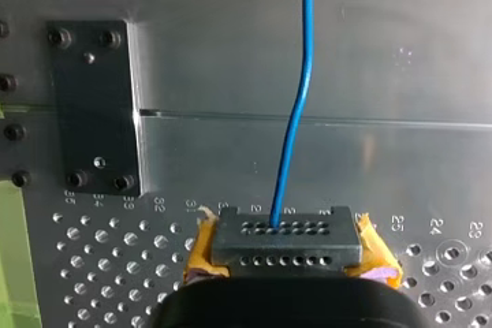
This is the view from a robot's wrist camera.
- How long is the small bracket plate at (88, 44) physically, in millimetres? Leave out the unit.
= 97
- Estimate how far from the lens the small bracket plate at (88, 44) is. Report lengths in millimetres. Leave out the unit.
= 226
